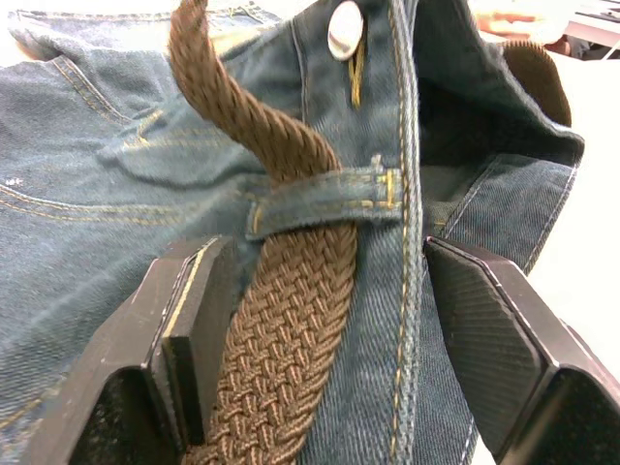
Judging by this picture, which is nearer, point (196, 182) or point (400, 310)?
point (400, 310)

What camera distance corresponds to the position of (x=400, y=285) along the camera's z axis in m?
0.09

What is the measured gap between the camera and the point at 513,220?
131 millimetres

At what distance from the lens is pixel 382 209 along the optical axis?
0.285 ft

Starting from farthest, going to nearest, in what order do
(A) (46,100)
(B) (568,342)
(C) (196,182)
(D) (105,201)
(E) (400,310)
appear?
(A) (46,100)
(D) (105,201)
(C) (196,182)
(E) (400,310)
(B) (568,342)

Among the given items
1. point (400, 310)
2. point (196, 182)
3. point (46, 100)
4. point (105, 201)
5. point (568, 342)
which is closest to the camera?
point (568, 342)

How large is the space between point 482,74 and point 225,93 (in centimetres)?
9.5

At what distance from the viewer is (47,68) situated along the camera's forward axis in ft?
0.81

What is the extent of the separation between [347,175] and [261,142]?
0.077ft

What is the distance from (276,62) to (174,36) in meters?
0.07

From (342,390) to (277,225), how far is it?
1.73 inches

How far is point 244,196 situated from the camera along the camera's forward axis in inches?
5.27

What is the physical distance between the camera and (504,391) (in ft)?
0.20

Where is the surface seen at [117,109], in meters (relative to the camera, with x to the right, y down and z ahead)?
(-0.126, -0.078, 0.246)

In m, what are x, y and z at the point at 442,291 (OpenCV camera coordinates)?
(0.028, 0.013, 0.080)

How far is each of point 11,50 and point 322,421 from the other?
0.38m

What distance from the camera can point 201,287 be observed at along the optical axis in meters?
0.06

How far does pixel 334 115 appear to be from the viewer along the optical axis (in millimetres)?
116

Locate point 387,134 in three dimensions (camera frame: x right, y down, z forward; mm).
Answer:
(20, -25, 101)

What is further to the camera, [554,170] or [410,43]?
[554,170]

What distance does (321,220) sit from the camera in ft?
0.30

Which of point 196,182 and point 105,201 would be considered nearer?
point 196,182

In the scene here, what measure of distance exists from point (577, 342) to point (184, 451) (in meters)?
0.07
